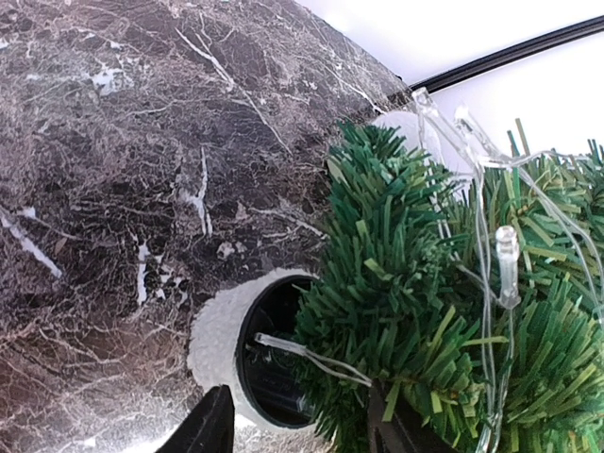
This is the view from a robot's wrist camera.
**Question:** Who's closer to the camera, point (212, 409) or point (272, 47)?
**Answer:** Of point (212, 409) and point (272, 47), the lower depth value goes to point (212, 409).

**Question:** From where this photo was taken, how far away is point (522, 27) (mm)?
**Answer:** The scene depth at point (522, 27) is 519 mm.

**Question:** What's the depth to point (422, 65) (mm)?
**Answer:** The distance between the camera and point (422, 65) comes out to 684 mm.

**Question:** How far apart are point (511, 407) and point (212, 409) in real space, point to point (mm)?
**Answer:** Point (212, 409) lies at a distance from point (511, 407) of about 101 mm.

